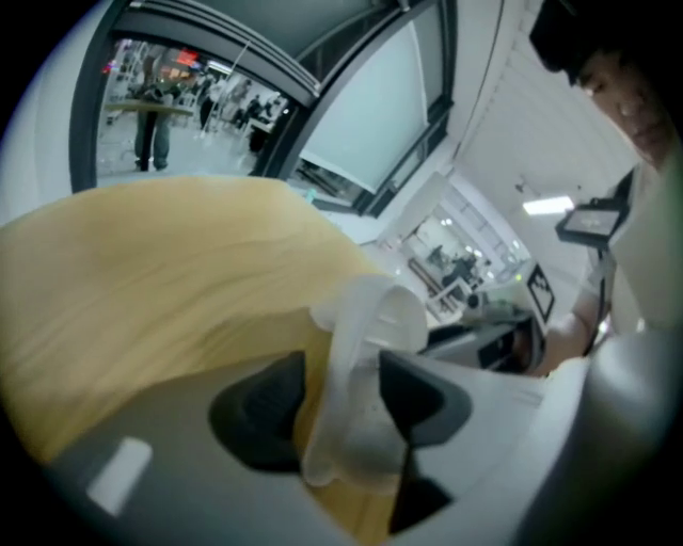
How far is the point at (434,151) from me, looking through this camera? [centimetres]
~232.0 centimetres

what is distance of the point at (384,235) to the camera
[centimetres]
~301.7 centimetres

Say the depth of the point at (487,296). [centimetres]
~13.6 centimetres

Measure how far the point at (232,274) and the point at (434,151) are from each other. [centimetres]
~360.1 centimetres

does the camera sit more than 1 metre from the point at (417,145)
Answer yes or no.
yes

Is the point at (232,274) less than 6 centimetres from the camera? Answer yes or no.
no

